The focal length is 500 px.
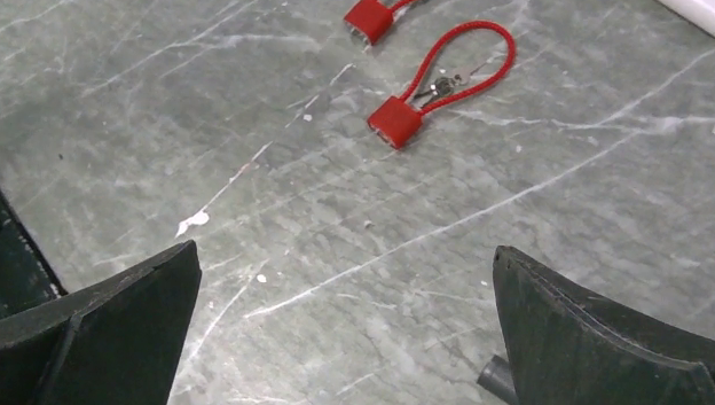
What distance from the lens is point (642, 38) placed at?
38.9 cm

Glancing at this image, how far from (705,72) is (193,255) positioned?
40.1 centimetres

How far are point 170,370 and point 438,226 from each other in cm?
27.6

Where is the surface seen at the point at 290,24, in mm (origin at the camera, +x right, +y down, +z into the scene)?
(-64, -168, 469)

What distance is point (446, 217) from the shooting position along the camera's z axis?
15.01 inches

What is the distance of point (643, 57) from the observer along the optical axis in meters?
0.384

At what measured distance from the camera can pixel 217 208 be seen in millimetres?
427

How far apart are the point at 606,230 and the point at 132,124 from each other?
1.387ft

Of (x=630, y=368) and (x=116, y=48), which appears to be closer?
(x=630, y=368)

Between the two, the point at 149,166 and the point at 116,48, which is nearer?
the point at 149,166

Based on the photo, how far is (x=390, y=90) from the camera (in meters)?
0.425

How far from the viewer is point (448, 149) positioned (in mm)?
397

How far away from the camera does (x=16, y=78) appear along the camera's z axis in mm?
530

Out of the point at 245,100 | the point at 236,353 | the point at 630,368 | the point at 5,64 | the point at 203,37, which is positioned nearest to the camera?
the point at 630,368

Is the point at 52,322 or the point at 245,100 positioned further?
the point at 245,100

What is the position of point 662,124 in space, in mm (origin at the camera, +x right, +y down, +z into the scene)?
(228, -58, 366)

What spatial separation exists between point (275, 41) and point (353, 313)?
0.263m

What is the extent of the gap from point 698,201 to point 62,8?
63.9 cm

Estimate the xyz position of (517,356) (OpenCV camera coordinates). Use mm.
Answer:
(40, 39, 125)

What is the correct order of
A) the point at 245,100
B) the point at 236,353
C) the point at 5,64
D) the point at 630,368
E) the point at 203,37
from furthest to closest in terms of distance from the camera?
the point at 5,64 > the point at 203,37 > the point at 245,100 > the point at 236,353 > the point at 630,368

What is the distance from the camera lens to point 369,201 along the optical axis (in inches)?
15.70

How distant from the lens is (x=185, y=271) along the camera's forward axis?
13.9 centimetres

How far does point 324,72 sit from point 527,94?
0.576ft
